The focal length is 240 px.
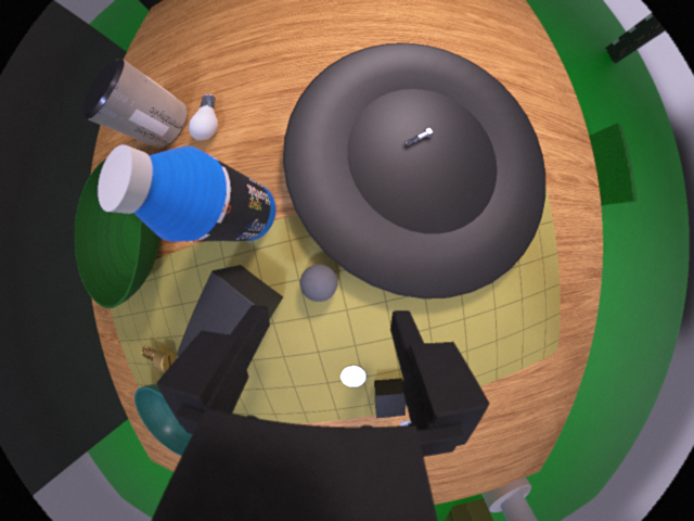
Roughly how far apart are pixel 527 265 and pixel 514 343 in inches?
3.42

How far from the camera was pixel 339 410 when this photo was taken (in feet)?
0.75

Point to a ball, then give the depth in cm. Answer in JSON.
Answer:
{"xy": [318, 282], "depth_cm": 18.8}

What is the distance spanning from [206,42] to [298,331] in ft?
1.34

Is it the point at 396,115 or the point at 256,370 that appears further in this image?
the point at 256,370

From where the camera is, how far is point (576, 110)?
18.9cm

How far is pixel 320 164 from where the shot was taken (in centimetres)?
20.1

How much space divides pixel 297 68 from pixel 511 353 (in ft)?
1.29

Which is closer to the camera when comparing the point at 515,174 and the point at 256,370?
the point at 515,174

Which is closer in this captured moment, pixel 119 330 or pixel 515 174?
pixel 515 174

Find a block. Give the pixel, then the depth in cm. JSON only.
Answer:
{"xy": [389, 397], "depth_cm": 19.6}

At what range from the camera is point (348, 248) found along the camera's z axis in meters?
0.20

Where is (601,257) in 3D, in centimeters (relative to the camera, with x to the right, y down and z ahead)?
(34.6, -0.4, 20.3)

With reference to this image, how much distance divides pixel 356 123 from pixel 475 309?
0.21 meters

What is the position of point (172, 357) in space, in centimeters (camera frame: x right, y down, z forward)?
(-21.1, 11.8, 22.8)

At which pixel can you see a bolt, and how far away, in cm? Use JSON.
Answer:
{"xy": [419, 137], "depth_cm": 19.7}

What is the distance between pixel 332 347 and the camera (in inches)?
8.83

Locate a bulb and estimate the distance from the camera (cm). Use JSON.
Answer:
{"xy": [204, 119], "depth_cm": 18.7}

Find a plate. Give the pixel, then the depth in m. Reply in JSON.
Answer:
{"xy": [423, 189], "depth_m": 0.206}

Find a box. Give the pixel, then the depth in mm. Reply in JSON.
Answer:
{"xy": [228, 302], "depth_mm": 172}

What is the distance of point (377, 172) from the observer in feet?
0.68

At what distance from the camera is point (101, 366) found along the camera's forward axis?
342 millimetres

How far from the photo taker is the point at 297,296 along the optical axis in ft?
0.73
